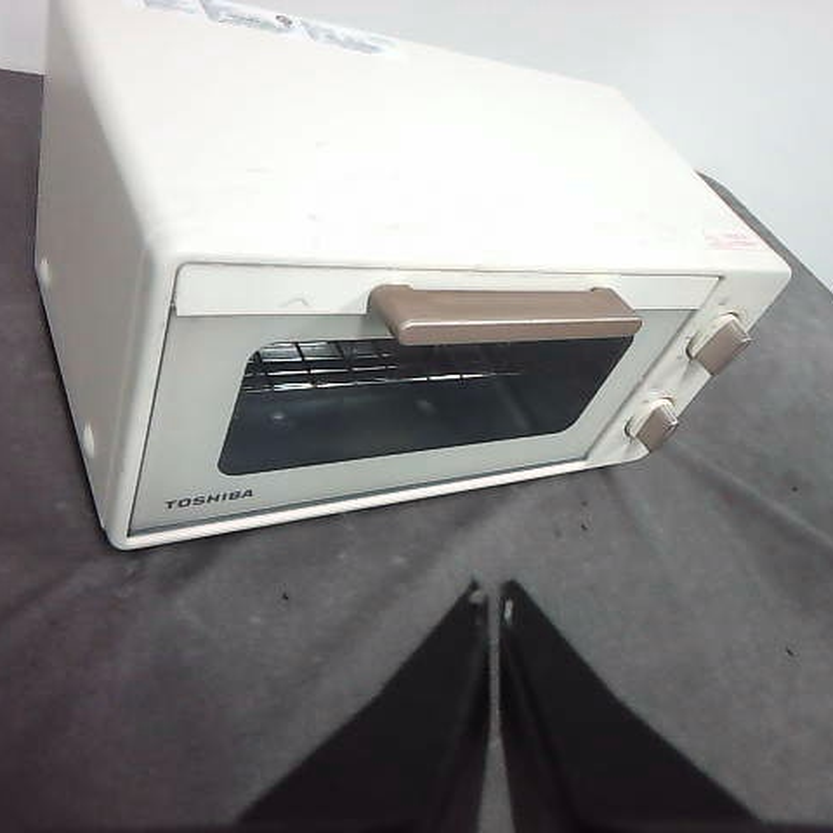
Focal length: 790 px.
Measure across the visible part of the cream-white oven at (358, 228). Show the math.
Physical size ≈ 39.0 cm
Endpoints: (40, 284), (691, 170)
Size in pixels = √((691 - 40)² + (284 - 170)²) = 661 px
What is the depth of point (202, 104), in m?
0.322
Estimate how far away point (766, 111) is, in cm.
112.4
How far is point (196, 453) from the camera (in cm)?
34.5
